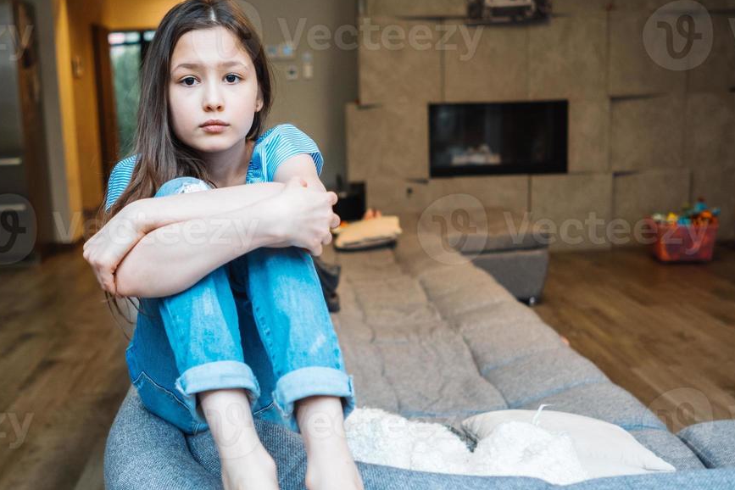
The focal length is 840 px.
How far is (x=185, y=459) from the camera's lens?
3.61ft

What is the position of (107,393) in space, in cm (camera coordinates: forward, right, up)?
(306, -98, -56)

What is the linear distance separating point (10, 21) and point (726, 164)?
4.90 metres

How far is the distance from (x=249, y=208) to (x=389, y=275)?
7.57 feet

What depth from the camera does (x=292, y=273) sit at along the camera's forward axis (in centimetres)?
114

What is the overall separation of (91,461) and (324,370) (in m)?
1.67

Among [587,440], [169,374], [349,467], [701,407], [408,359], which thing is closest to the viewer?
[349,467]

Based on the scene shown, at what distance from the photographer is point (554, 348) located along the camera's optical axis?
90.9 inches

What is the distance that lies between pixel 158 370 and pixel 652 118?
5.08 metres

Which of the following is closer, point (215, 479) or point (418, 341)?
point (215, 479)

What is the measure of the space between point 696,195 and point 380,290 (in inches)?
136

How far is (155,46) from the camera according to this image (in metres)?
1.39

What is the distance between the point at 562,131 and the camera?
577 centimetres

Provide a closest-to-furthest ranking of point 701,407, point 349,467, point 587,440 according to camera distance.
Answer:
point 349,467, point 587,440, point 701,407

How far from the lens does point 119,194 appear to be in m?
1.41

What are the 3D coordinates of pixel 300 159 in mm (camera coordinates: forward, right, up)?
(1377, -111, 140)

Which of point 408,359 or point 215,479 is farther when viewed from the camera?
point 408,359

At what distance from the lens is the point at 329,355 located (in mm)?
1085

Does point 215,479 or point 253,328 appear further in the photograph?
point 253,328

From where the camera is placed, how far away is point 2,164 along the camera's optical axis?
5644 millimetres

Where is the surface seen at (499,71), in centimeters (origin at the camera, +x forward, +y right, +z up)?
(561, 85, 113)

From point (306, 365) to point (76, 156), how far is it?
6058 millimetres

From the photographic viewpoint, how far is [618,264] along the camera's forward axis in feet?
17.3
